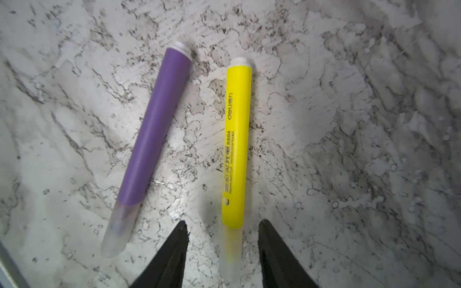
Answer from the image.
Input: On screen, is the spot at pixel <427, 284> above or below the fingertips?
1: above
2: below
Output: 2: below
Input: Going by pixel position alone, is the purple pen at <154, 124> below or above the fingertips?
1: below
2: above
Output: 2: above
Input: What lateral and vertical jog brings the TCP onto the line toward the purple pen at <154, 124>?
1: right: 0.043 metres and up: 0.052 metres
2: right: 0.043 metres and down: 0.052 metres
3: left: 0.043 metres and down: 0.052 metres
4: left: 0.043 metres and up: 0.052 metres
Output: 4: left: 0.043 metres and up: 0.052 metres
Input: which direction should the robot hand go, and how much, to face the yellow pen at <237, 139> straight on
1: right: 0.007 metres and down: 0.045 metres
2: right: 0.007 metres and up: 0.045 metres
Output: 2: right: 0.007 metres and up: 0.045 metres
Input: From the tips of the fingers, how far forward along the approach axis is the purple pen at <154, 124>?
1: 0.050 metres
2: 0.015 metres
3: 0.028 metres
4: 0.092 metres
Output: 3: 0.028 metres
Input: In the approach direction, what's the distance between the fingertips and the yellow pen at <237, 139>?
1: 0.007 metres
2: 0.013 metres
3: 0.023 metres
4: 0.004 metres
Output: 3: 0.023 metres
